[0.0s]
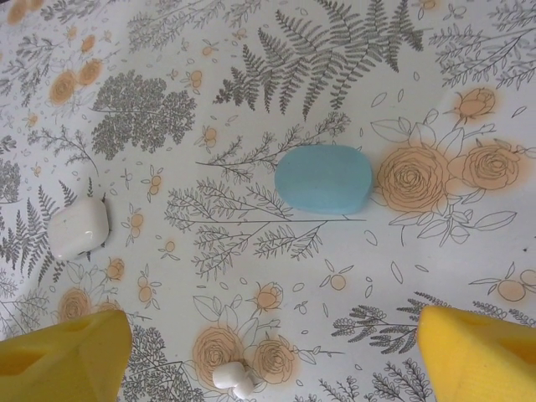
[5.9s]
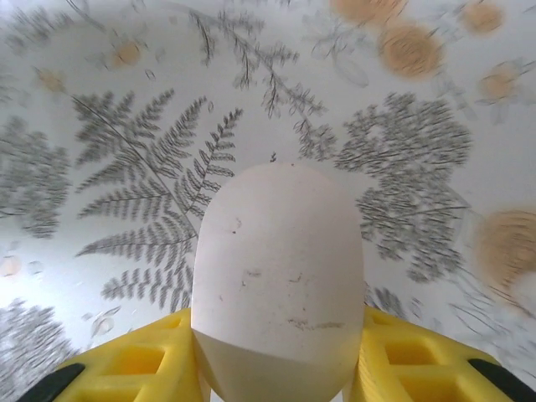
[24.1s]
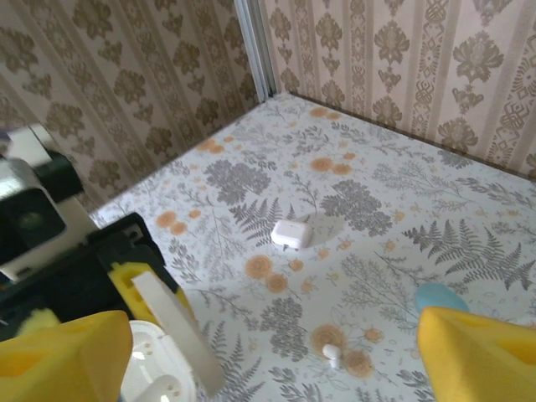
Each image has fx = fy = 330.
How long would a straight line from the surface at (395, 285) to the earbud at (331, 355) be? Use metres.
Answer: 0.13
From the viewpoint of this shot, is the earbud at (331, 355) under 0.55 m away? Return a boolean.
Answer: true
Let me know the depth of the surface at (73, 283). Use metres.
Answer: 0.18
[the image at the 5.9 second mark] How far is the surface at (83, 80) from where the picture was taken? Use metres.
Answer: 0.17
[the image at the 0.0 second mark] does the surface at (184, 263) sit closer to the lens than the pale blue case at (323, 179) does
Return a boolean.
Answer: false
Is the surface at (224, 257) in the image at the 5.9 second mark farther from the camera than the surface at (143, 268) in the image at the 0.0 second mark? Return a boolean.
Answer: false
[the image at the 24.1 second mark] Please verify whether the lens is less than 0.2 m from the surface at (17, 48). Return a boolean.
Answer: false
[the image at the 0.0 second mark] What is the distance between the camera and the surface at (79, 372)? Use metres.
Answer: 0.07
